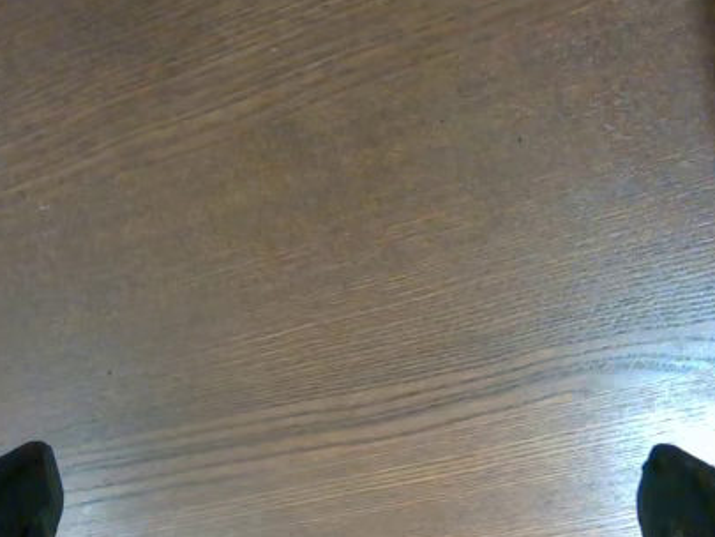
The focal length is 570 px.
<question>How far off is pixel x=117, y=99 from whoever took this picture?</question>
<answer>27.1 cm.</answer>
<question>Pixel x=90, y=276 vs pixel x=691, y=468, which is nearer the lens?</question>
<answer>Pixel x=691, y=468.</answer>
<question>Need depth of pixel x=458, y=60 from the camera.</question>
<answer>25.0 cm.</answer>
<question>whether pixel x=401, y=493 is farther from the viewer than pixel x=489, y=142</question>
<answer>Yep.</answer>
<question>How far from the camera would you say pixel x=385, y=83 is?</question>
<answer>25.5 cm.</answer>
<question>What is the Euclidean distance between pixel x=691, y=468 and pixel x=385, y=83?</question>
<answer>20.8 cm.</answer>
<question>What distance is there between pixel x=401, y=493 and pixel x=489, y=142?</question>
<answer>18.3 cm.</answer>
